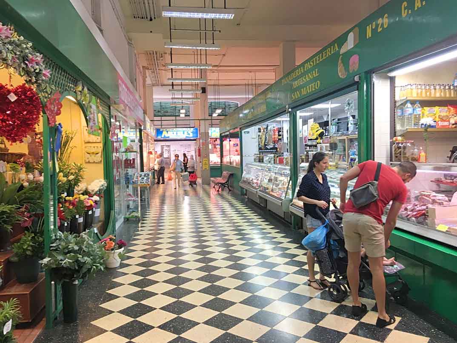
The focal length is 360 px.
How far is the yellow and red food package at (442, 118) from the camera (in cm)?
418.4
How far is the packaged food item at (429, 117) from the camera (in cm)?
418.8
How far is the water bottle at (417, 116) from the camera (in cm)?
416.8
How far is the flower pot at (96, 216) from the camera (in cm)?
550.4
